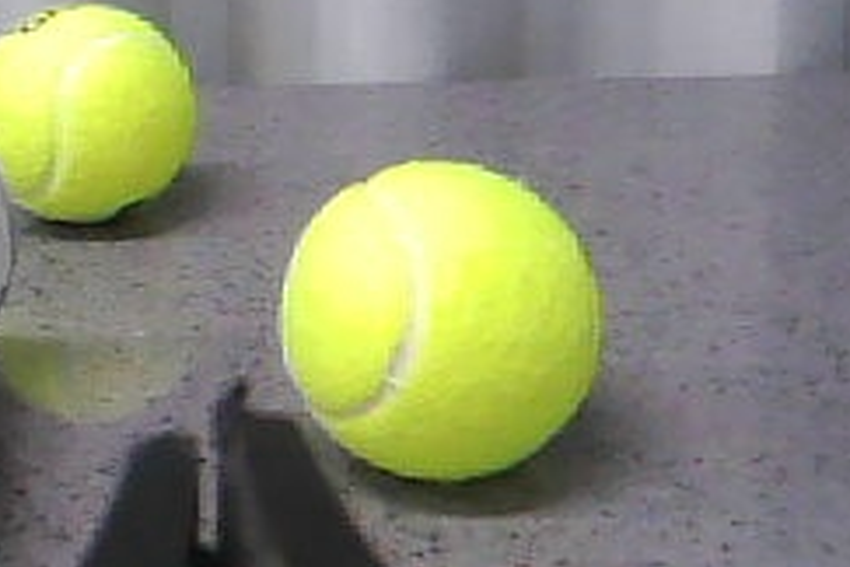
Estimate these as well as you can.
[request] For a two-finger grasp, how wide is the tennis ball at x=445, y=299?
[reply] Something like 6.4 centimetres.
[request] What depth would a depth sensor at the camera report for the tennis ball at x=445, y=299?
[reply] I'd say 33.3 centimetres.
